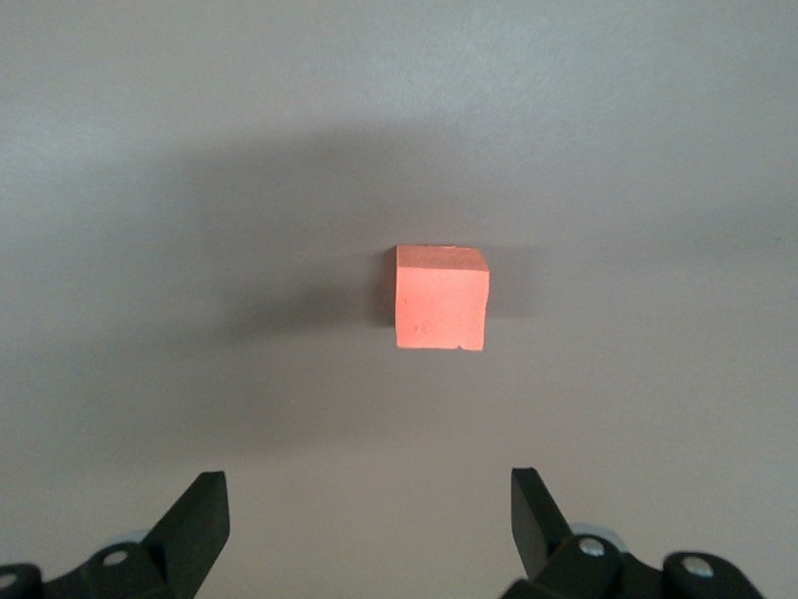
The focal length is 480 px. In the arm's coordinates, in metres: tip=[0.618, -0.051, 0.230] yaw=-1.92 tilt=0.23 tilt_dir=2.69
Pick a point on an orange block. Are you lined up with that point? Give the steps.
Orange block: pixel (440, 300)
Going straight down, the gripper lands at: (392, 276)
Error right in the picture ≈ 0.034 m
Error up in the picture ≈ 0.001 m
Picture right, in the arm's axes = (cos(yaw), sin(yaw)) = (cos(-1.92), sin(-1.92)) = (-0.342, -0.940)
Picture up, in the arm's axes = (-sin(yaw), cos(yaw)) = (0.940, -0.342)
Move = error right * picture right + error up * picture up = 0.034 * (-0.342, -0.940) + 0.001 * (0.940, -0.342) = (-0.011, -0.032) m
New position = tip + move = (0.618, -0.051) + (-0.011, -0.032) = (0.607, -0.083) m
Length of the move = sqrt((-0.011)^2 + (-0.032)^2) = 0.034 m
Lined up (within 0.02 m)? 0.034 >= 0.02, so no
